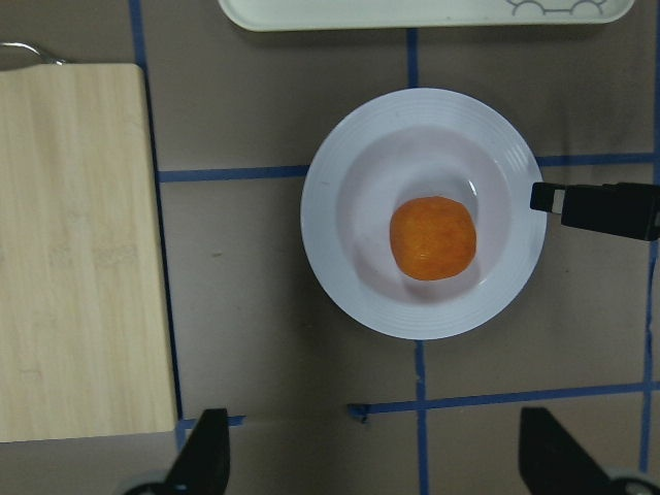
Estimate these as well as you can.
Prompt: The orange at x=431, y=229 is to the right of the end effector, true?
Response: Yes

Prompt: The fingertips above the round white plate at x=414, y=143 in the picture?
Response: No

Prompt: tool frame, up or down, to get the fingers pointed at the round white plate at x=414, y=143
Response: Up

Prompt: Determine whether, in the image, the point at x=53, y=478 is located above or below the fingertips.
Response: Below

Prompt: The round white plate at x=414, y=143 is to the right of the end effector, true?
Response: Yes

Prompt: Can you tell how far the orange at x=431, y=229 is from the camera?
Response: 396 millimeters

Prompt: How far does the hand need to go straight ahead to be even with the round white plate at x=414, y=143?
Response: 286 millimeters

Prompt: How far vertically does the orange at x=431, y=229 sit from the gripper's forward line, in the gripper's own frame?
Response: 47 millimeters up

